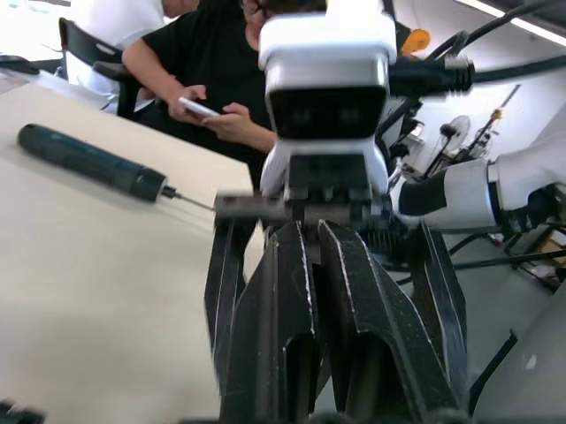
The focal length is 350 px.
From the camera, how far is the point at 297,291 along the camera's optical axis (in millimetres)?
62

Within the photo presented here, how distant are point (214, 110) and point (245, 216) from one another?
2.732 feet

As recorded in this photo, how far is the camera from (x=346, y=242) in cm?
7.7

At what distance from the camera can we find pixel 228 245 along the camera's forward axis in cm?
13.2

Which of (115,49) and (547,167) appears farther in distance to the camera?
(115,49)

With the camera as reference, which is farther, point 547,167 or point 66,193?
point 66,193

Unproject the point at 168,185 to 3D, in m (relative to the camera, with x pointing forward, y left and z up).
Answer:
(0.498, 0.163, 0.037)

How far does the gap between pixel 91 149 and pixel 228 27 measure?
0.621 meters

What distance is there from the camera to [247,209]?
0.446ft

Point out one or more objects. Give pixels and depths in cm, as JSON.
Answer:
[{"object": "electric screwdriver", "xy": [88, 163], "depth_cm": 42.1}, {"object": "seated person", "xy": [212, 98], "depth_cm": 90.8}]

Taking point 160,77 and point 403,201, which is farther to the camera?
point 160,77

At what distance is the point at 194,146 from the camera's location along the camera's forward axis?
2.509ft

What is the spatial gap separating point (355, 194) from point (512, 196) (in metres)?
0.203

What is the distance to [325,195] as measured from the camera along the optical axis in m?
0.136

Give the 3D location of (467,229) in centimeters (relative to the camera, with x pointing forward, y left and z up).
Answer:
(30.7, -16.3, -1.5)

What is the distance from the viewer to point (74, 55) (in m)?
1.021

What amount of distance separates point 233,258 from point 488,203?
0.242 meters

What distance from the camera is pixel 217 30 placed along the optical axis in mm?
897
